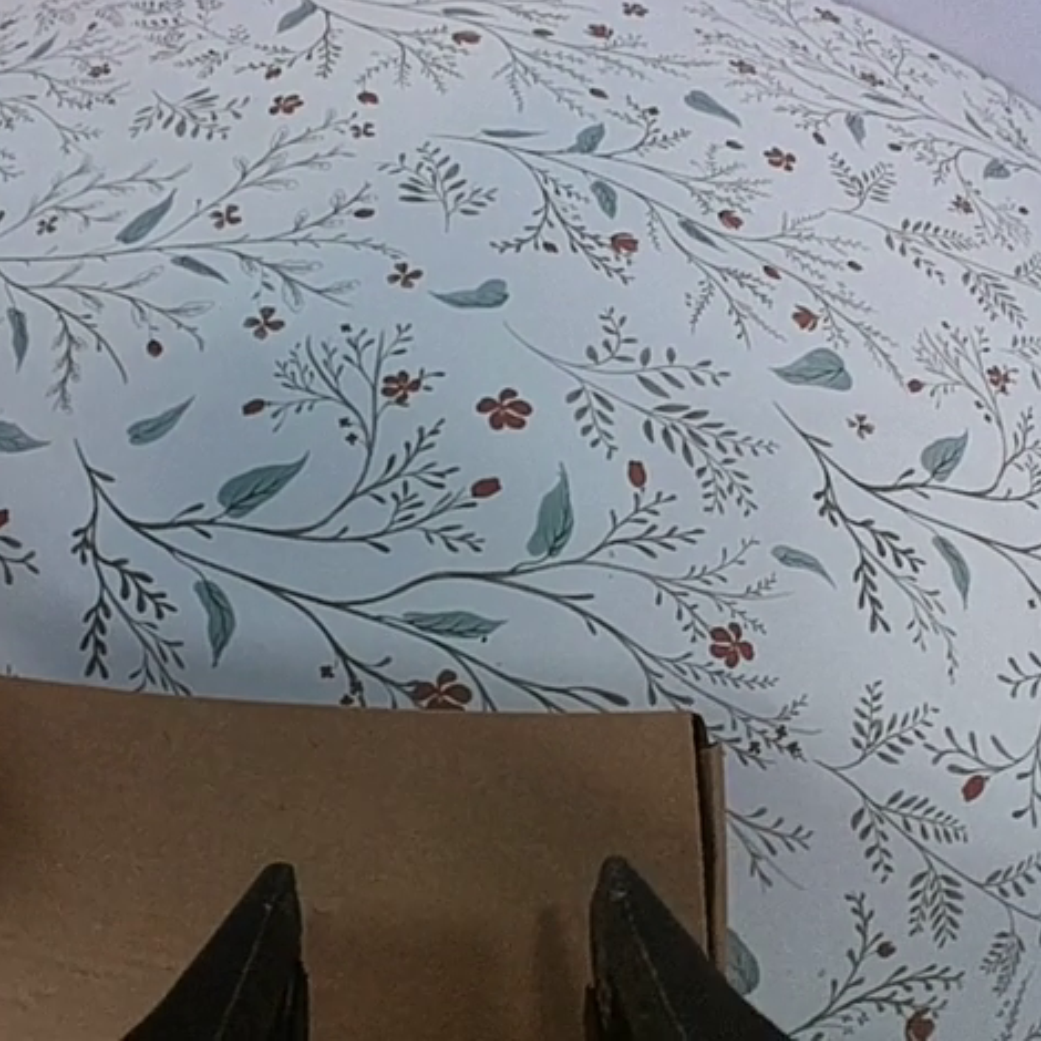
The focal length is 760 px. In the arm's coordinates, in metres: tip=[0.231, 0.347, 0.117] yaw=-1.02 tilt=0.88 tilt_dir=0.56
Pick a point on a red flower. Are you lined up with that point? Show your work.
Red flower: at (729, 647)
Where the gripper would land if lowered straight down: (447, 877)
Gap right in the image ≈ 0.086 m
Gap up in the image ≈ 0.059 m
Image right, in the arm's axes = (cos(yaw), sin(yaw)) = (cos(-1.02), sin(-1.02)) = (0.523, -0.852)
Image up, in the arm's axes = (-sin(yaw), cos(yaw)) = (0.852, 0.523)
Move = gap right * image right + gap up * image up = 0.086 * (0.523, -0.852) + 0.059 * (0.852, 0.523) = (0.095, -0.042) m
New position = tip + move = (0.231, 0.347) + (0.095, -0.042) = (0.326, 0.305) m
Distance to move = sqrt(0.095^2 + (-0.042)^2) = 0.104 m
Lined up (within 0.02 m)? 0.104 >= 0.02, so no
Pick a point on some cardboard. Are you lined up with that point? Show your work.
Cardboard: at (105, 820)
Where the gripper would land if lowered straight down: (447, 877)
Gap right in the image ≈ -0.073 m
Gap up in the image ≈ 0.009 m
Image right, in the arm's axes = (cos(yaw), sin(yaw)) = (cos(-1.02), sin(-1.02)) = (0.523, -0.852)
Image up, in the arm's axes = (-sin(yaw), cos(yaw)) = (0.852, 0.523)
Move = gap right * image right + gap up * image up = -0.073 * (0.523, -0.852) + 0.009 * (0.852, 0.523) = (-0.031, 0.067) m
New position = tip + move = (0.231, 0.347) + (-0.031, 0.067) = (0.200, 0.414) m
Distance to move = sqrt((-0.031)^2 + 0.067^2) = 0.074 m
Lined up (within 0.02 m)? 0.074 >= 0.02, so no
